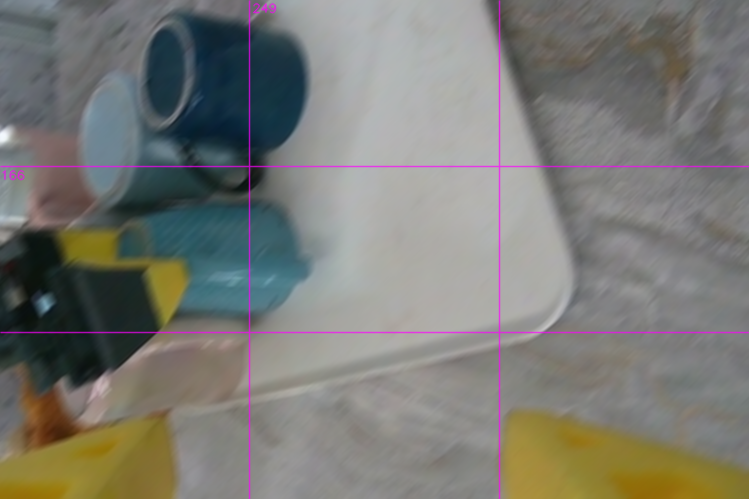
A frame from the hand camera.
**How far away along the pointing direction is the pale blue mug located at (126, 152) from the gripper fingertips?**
about 0.332 metres

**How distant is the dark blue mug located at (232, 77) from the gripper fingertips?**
about 0.311 metres

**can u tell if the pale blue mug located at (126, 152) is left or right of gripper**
left

